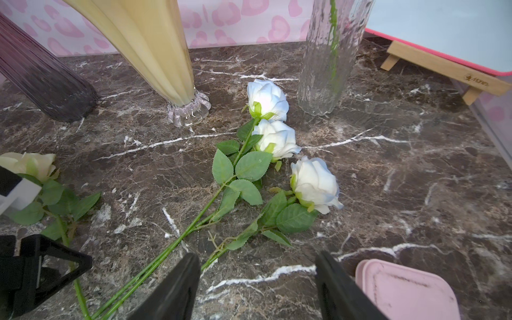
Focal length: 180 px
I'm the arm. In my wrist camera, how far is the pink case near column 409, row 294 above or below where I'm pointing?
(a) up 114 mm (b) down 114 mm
(b) down 114 mm
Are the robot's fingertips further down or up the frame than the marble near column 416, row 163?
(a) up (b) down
(b) down
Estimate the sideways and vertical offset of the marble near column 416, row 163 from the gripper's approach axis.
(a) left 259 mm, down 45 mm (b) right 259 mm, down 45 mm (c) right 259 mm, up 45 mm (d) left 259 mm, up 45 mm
(b) right 259 mm, down 45 mm
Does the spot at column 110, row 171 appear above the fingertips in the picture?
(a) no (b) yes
(b) yes
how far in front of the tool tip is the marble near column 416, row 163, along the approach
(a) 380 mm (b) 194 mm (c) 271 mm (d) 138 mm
(b) 194 mm
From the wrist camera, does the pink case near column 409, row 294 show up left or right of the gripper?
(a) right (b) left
(a) right
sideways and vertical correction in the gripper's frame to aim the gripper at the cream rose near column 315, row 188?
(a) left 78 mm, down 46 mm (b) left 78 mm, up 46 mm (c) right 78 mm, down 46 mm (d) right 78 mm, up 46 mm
(c) right 78 mm, down 46 mm
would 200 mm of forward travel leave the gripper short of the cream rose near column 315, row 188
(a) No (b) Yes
(a) No
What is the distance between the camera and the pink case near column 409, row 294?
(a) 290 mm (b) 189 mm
(b) 189 mm
